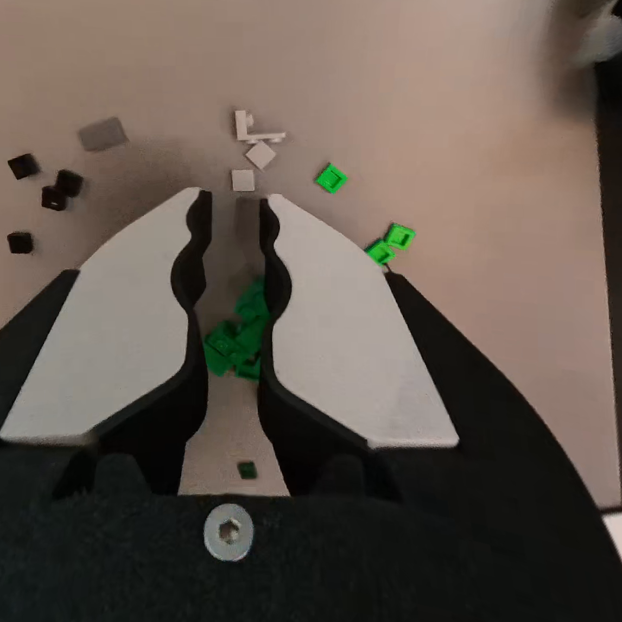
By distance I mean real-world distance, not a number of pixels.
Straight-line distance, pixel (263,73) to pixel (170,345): 10.3 cm.
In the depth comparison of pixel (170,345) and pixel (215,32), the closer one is pixel (170,345).
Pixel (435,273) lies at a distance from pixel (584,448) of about 10.3 cm.
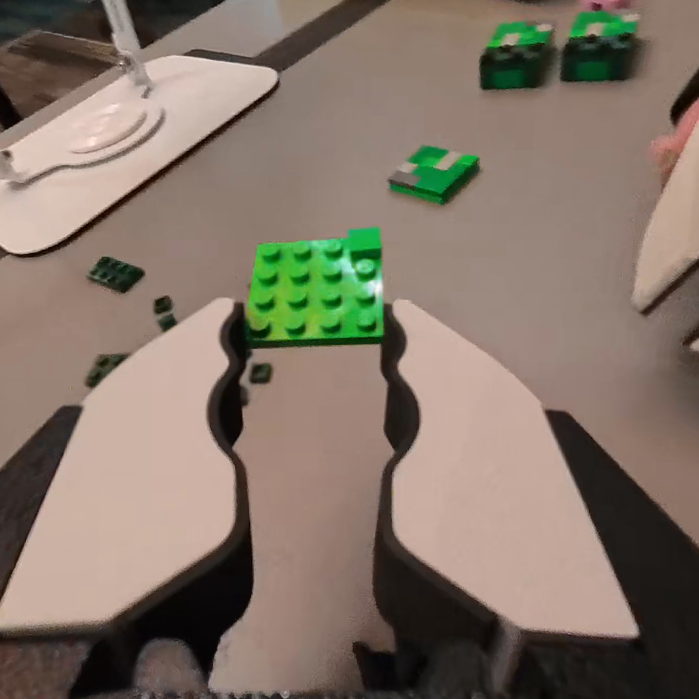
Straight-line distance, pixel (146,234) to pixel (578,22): 27.2 cm.
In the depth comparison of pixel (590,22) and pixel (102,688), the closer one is pixel (102,688).
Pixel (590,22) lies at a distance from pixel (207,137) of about 23.7 cm.
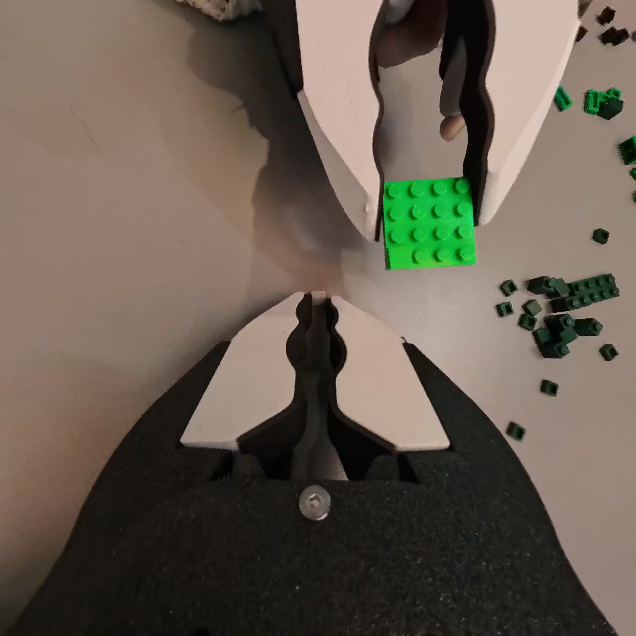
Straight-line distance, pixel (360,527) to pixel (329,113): 11.1 cm.
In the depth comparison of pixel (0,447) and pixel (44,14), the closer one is pixel (0,447).
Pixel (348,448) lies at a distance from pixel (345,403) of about 1.2 cm.
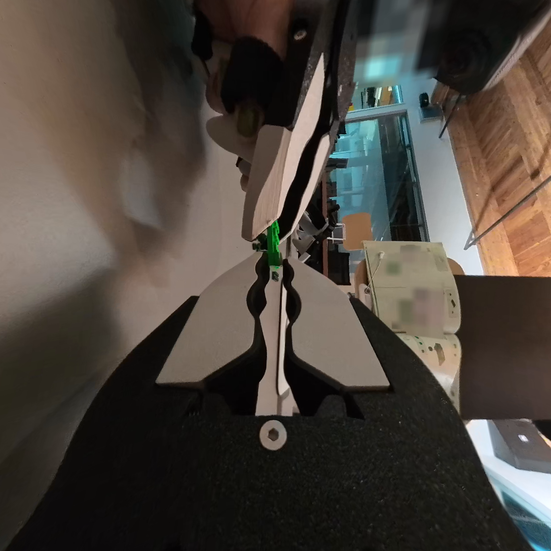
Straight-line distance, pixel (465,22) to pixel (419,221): 486.8 cm.
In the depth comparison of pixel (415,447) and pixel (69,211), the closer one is pixel (415,447).
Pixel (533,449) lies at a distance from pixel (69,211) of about 429.8 cm.
